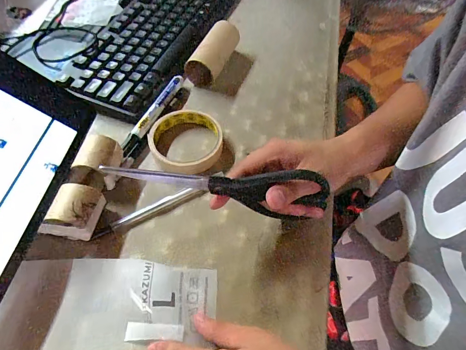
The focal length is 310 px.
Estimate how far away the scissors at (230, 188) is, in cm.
26.3
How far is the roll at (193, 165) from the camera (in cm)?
37.1
